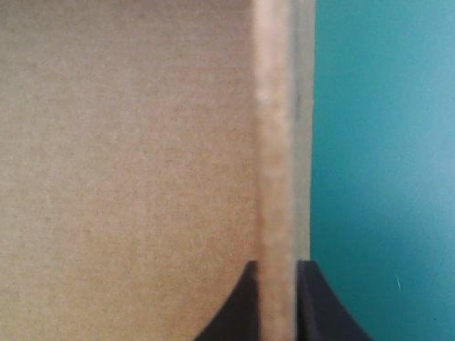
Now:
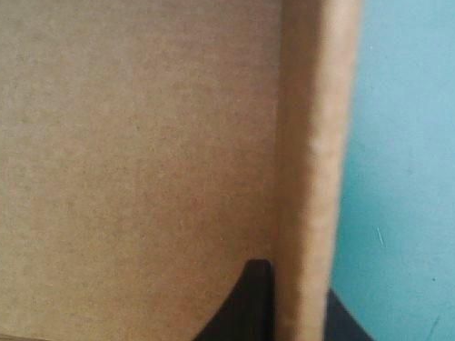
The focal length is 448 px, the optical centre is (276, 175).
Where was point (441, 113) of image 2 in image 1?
[448, 199]
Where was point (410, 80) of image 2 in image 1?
[428, 177]
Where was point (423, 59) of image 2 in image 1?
[437, 164]
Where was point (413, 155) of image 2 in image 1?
[428, 226]
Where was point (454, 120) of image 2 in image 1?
out of view
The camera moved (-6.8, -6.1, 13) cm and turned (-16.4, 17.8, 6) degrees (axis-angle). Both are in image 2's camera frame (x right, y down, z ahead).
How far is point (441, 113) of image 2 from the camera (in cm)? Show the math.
Same point in image 1: (448, 199)
Lens distortion: small
Without the rotation = (448, 199) rotated by (16.4, -17.8, -6) degrees = (298, 60)
Shift in x = 298 - 441 = -143 px
Pixels from centre = 298 - 276 = 22 px
Depth = (focal length · move right - pixels from centre · move ahead) / shift = (448 · (-6.8) - 22 · 13) / (-143) = (-3046.4 - 286) / (-143) = -3332.4 / (-143) = 23.3 cm
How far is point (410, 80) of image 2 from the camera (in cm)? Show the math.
Same point in image 1: (428, 177)
Lens distortion: small
Without the rotation = (428, 177) rotated by (16.4, -17.8, -6) degrees = (279, 39)
Shift in x = 279 - 410 = -131 px
Pixels from centre = 279 - 276 = 3 px
Depth = (focal length · move right - pixels from centre · move ahead) / shift = (448 · (-6.8) - 3 · 13) / (-131) = (-3046.4 - 39) / (-131) = -3085.4 / (-131) = 23.6 cm
